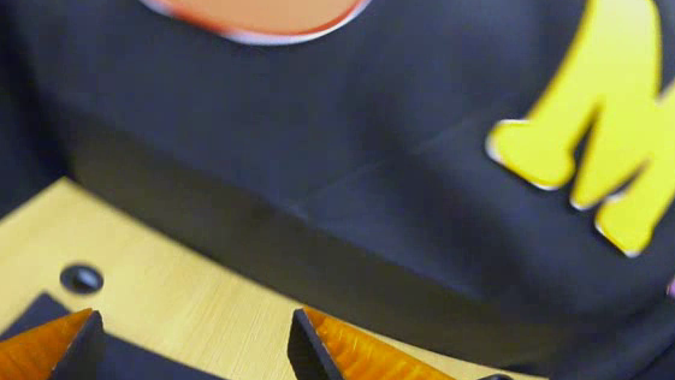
Input: What's the depth to the point at (37,344)? Use inches.
Output: 3.4 inches
Input: How far off is the point at (55,340) from the point at (363,357)? Use inches.
Output: 4.0 inches
Input: How far away does the point at (55,340) sit from the point where this was shot? Use inches.
Output: 3.7 inches
